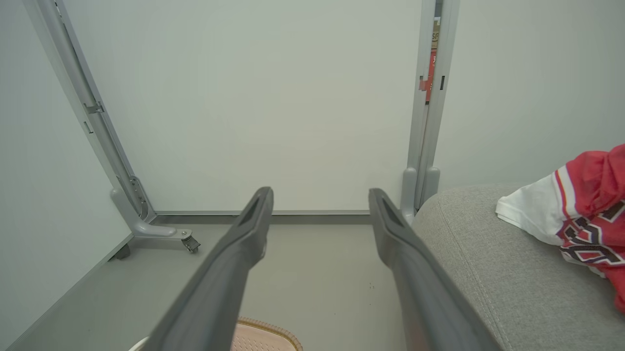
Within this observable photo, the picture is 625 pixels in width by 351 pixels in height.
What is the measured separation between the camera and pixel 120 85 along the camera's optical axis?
27.82 inches

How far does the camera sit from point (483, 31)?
21.82 inches

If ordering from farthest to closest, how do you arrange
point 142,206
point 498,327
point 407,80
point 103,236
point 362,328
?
point 142,206
point 103,236
point 407,80
point 362,328
point 498,327

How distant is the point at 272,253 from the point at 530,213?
0.67m

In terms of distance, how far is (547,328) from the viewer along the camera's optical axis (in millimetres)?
205

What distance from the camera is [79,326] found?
611 mm

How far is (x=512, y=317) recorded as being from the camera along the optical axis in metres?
0.23

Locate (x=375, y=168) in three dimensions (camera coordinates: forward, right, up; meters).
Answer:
(0.749, 0.199, 0.023)

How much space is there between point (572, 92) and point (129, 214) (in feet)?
4.40

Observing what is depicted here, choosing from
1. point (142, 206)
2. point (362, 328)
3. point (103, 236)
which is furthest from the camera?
point (142, 206)

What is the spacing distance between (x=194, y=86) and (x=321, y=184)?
48.5cm

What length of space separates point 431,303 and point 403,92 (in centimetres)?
67.2

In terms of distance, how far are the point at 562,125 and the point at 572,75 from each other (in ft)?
0.43

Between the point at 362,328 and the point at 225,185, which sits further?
the point at 225,185

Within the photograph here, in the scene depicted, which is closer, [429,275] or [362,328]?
[429,275]

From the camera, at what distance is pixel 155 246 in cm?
86.7

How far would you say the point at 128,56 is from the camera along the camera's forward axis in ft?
2.19

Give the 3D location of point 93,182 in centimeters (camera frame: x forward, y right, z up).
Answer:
(68.0, -64.2, -1.9)

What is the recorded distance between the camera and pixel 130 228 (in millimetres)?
798

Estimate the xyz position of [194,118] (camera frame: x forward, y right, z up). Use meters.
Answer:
(0.734, -0.364, 0.179)

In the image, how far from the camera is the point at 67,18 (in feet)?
2.04

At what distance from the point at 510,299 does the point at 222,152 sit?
76.2 cm

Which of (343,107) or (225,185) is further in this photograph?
(225,185)
